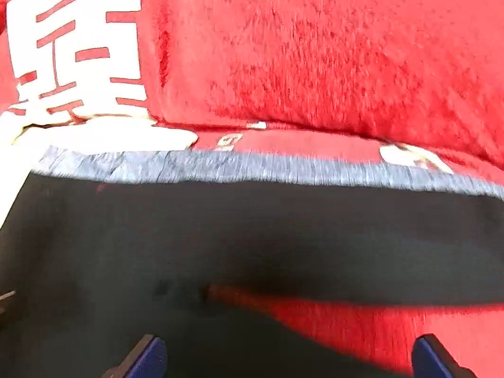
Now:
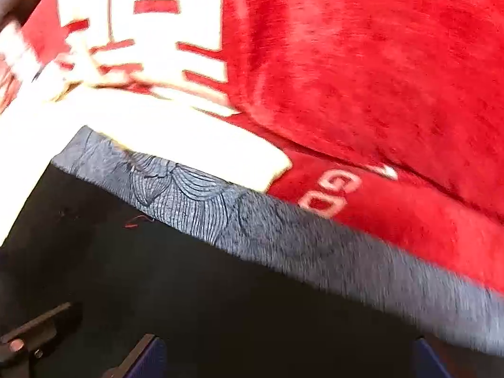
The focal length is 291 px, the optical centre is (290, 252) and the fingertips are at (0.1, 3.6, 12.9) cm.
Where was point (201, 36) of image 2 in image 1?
[126, 70]
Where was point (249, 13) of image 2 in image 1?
[156, 49]
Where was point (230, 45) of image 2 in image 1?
[146, 72]
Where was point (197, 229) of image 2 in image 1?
[145, 177]
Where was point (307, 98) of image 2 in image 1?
[200, 93]
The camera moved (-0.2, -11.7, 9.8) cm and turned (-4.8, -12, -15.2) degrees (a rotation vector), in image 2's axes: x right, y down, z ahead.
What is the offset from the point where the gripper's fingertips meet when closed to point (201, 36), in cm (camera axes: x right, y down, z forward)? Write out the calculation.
In image 1: (126, 70)
Lens distortion: too large to triangulate
Depth by eye ≈ 20.6 cm
Right of the camera ≈ -8.3 cm
Down from the camera ≈ -20.1 cm
From the fingertips = (right, down, depth) - fingertips = (-8.3, -20.1, 20.6) - (0.1, 3.6, 12.9) = (-8.4, -23.7, 7.7) cm
Is that point where the fingertips would close? no
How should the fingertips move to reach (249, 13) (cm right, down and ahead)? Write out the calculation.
In image 1: (156, 49)
Lens distortion: too large to triangulate
Depth by eye ≈ 18.0 cm
Right of the camera ≈ -3.3 cm
Down from the camera ≈ -19.9 cm
From the fingertips = (right, down, depth) - fingertips = (-3.3, -19.9, 18.0) - (0.1, 3.6, 12.9) = (-3.4, -23.5, 5.1) cm
Is that point where the fingertips would close? no
